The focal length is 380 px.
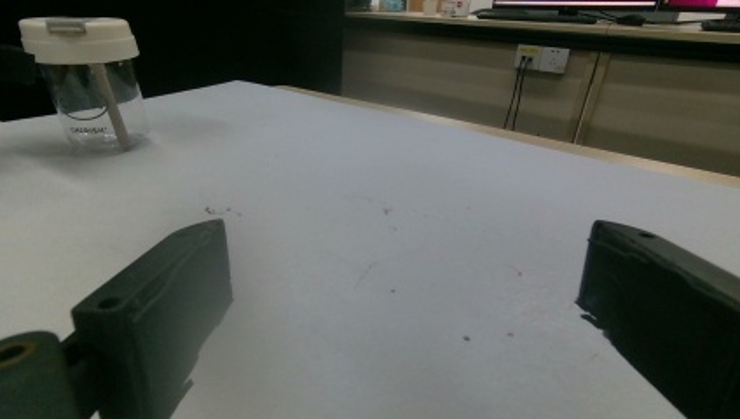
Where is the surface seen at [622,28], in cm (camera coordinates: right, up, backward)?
(78.4, 55.9, -116.7)

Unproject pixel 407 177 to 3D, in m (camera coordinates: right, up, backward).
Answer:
(0.033, 0.028, -0.331)

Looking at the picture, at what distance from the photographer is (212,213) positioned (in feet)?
0.899

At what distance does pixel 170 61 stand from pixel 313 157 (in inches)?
28.15

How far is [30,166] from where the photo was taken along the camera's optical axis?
1.122ft

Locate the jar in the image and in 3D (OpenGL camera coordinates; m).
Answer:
(86, 82), at (-0.250, 0.112, -0.333)

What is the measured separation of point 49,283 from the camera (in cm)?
20.7

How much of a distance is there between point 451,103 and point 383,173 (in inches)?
51.27

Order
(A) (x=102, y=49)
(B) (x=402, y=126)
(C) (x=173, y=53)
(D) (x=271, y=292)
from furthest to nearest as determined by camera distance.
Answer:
1. (C) (x=173, y=53)
2. (B) (x=402, y=126)
3. (A) (x=102, y=49)
4. (D) (x=271, y=292)

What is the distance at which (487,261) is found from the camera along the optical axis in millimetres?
230

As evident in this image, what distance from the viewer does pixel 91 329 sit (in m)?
0.057

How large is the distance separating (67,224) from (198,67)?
31.62 inches

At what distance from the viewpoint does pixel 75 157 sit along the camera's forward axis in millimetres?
360

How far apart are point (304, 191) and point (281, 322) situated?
140 mm

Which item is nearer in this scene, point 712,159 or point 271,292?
point 271,292

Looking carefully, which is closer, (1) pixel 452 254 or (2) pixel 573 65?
(1) pixel 452 254

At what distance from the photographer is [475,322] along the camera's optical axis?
187mm

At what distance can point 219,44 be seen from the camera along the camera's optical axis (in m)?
0.979
